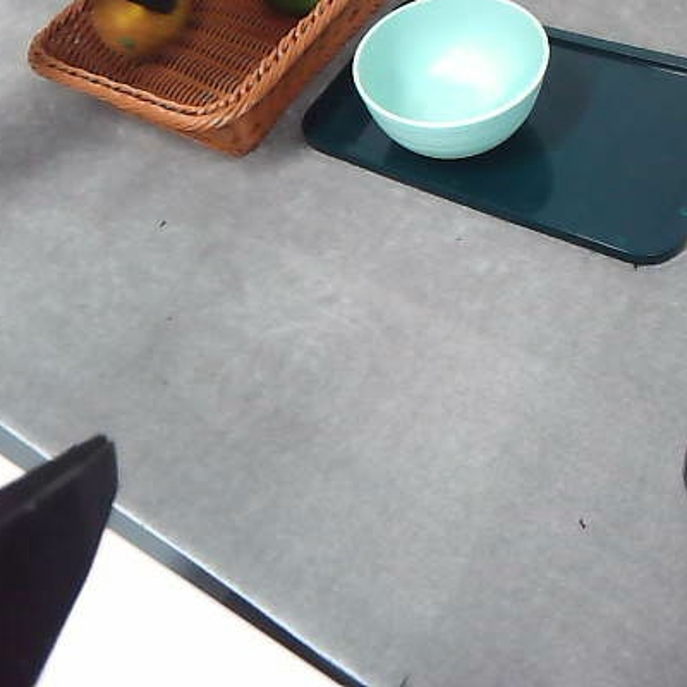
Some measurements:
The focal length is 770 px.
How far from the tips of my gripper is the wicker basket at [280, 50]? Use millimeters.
418
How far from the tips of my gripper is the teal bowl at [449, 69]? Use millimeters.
432
